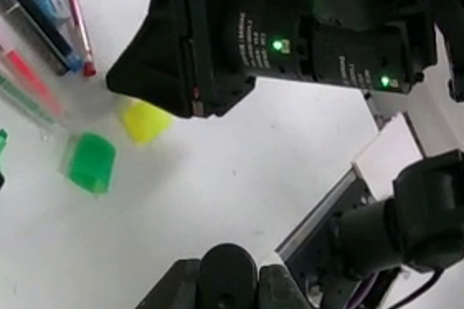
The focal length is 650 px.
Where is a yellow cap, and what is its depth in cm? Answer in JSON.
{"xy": [146, 121], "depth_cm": 44.4}
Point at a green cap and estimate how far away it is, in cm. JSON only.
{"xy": [91, 166], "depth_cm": 39.2}
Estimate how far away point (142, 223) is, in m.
0.430
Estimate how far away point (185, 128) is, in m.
0.494
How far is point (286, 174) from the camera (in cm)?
59.6
